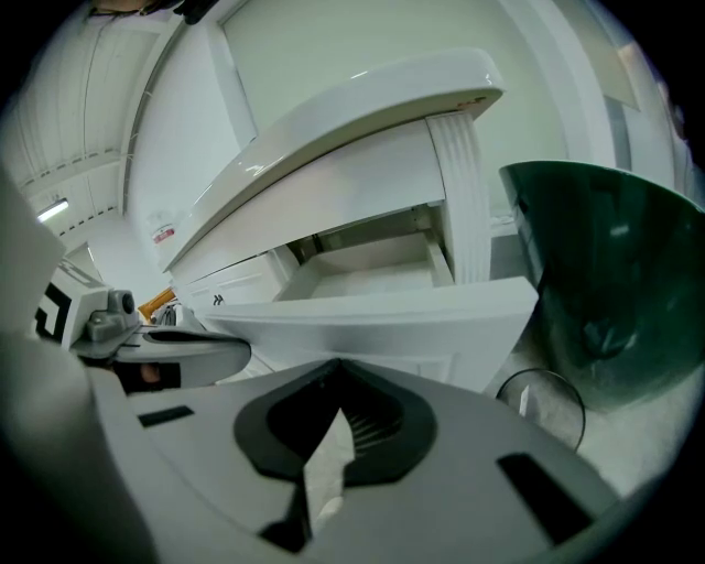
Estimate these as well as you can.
- Checking: how far is the spot at (346, 253) from my camera right now? Tell me briefly.
- Around 12.6 inches.
- Is the gap between the camera and the spot at (415, 360) smaller than 2 inches?
- no
- Which is nearest the camera out of the spot at (466, 154) and the spot at (358, 270)? Answer in a sentence.
- The spot at (466, 154) sits closer.
- The spot at (205, 259) and the spot at (452, 246): which one is nearer to the camera? Answer in a sentence.
- The closer one is the spot at (452, 246).
- Give the 3D distance separating the spot at (333, 215) and the spot at (358, 270). Answer in a sentence.
- That's roughly 5.8 inches.
